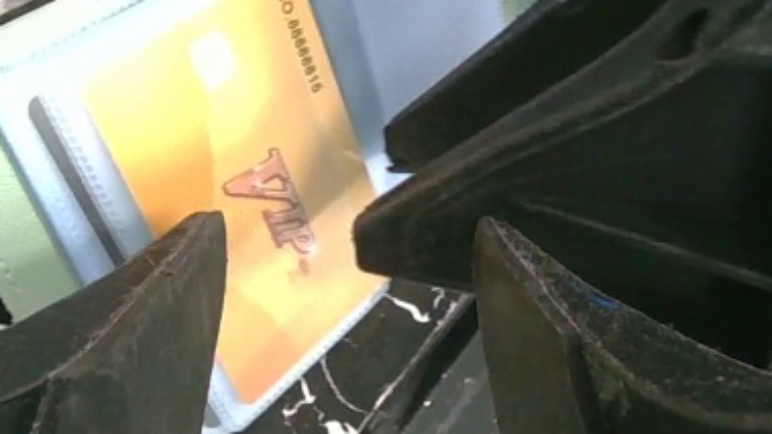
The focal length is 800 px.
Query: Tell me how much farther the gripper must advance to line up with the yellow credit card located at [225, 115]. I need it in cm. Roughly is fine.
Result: 3 centimetres
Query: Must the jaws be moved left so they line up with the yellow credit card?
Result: yes
